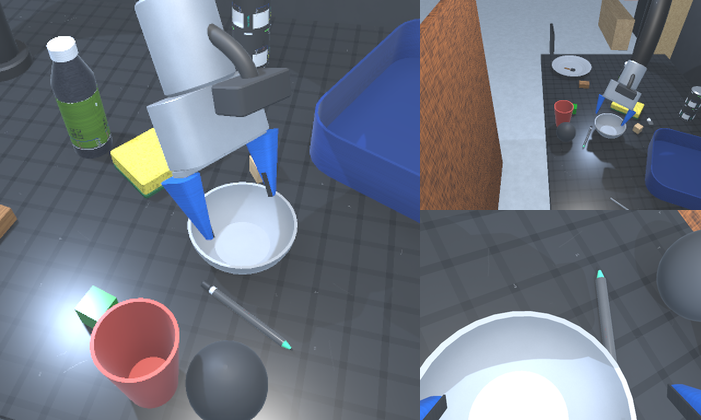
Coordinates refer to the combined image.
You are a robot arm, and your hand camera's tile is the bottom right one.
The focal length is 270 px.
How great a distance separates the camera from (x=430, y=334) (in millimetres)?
166

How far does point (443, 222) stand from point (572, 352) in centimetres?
13.5

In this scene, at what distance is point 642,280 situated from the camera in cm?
22.2

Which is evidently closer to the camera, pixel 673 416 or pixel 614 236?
pixel 673 416

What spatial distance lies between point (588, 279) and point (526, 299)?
53 millimetres

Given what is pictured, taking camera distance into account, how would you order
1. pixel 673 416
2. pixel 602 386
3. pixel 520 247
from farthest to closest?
1. pixel 520 247
2. pixel 673 416
3. pixel 602 386

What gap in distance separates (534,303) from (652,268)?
0.11 meters

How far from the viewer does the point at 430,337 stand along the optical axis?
165mm

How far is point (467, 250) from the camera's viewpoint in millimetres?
193

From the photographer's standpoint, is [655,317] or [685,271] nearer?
[685,271]

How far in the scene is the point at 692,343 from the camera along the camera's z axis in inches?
8.27

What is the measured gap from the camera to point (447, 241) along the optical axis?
192 millimetres

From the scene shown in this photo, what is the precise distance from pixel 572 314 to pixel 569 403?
2.47 inches

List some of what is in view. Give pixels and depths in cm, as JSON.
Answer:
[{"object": "pen", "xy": [605, 314], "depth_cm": 19.2}]

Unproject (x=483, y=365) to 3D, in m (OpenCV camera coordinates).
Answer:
(-0.044, 0.029, 0.155)

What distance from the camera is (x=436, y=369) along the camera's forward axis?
12.8cm

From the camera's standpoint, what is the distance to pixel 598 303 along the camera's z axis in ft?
0.67

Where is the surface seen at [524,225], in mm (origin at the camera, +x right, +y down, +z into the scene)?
(-29, -72, 213)
